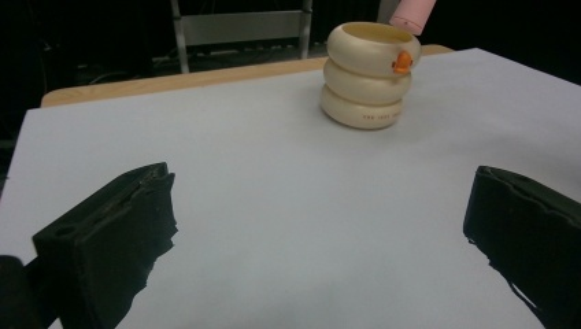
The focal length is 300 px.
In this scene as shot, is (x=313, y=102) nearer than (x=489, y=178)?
No

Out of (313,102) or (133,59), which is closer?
(313,102)

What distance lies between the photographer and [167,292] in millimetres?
188

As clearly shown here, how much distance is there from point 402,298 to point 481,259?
0.254 feet

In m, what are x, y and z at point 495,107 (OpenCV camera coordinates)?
(0.295, -0.082, 0.425)

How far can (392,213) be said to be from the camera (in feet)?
0.831

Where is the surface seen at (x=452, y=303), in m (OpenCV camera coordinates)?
(0.107, 0.091, 0.194)

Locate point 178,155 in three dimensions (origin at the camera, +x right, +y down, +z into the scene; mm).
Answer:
(-110, -9, 293)

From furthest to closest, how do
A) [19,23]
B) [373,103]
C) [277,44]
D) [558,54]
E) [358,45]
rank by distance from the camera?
[277,44] → [19,23] → [558,54] → [373,103] → [358,45]

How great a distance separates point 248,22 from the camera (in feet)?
5.566

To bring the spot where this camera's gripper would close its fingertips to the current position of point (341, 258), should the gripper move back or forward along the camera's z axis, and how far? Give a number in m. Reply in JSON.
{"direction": "forward", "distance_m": 0.102}

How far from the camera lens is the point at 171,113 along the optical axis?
13.91 inches

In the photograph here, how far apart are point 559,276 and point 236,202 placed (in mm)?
215

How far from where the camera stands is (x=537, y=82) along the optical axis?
19.98 inches

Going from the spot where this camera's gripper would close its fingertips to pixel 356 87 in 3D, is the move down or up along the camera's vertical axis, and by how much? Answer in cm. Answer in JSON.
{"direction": "up", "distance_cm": 9.1}

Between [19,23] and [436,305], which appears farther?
[19,23]

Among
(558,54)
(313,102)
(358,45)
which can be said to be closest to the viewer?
(358,45)

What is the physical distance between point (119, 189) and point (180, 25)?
1705 mm

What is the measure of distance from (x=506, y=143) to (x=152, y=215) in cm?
40.6

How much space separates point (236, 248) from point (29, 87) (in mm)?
1344

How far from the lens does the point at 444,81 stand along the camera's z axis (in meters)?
0.487

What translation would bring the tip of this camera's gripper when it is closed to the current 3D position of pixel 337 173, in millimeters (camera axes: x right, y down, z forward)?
(36, 1, 175)

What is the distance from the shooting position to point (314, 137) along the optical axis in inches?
13.10

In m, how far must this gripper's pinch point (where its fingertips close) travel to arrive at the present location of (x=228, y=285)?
0.119

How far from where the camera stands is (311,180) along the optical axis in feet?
0.915

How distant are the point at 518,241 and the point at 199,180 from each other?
0.787ft

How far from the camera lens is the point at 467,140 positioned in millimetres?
352
